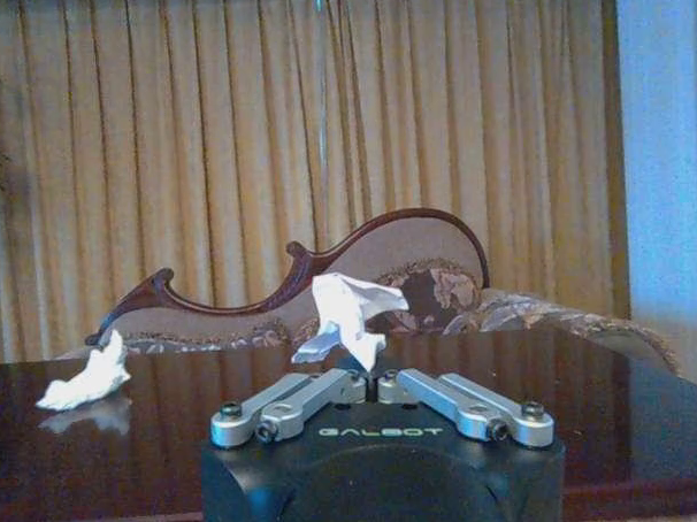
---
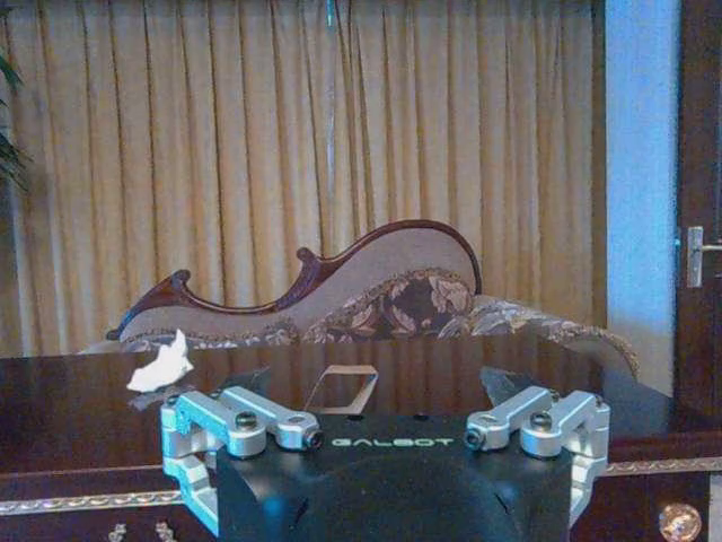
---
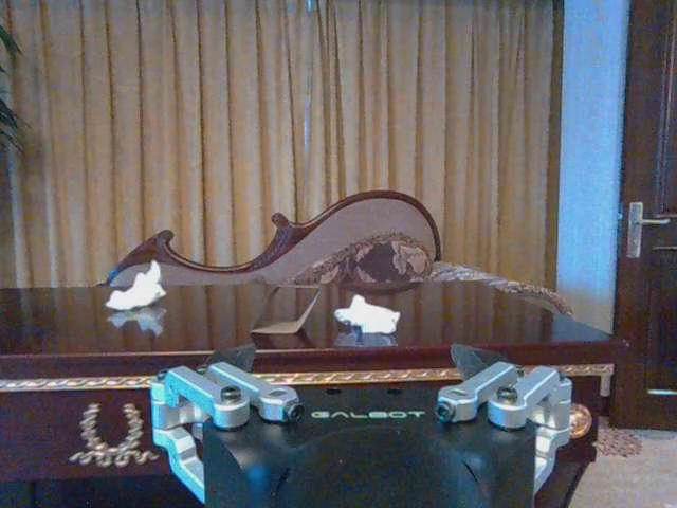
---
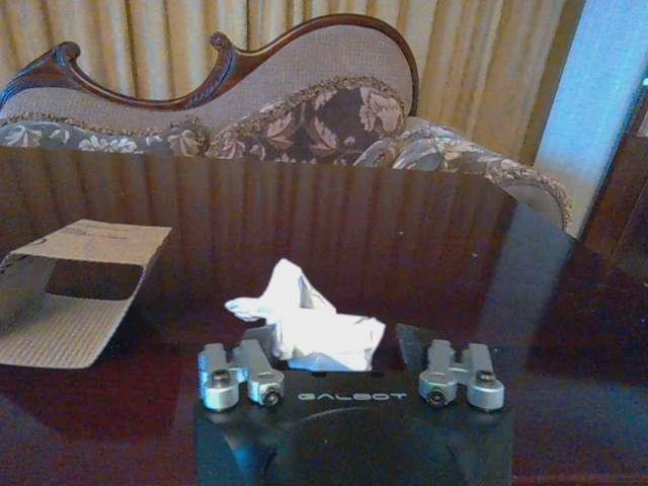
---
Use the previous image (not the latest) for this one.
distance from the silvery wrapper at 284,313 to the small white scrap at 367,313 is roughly 0.14 m
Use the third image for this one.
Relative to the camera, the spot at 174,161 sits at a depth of 2.49 m.
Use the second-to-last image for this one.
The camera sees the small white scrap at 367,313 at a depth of 0.54 m.
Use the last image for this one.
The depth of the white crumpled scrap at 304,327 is 0.21 m.
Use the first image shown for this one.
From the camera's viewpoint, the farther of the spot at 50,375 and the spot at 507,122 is the spot at 507,122.
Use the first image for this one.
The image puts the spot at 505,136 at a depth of 2.47 m.
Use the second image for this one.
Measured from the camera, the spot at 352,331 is 1.76 m away.
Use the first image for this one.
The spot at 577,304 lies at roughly 2.51 m from the camera.
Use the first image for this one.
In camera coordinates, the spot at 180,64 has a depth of 2.36 m.
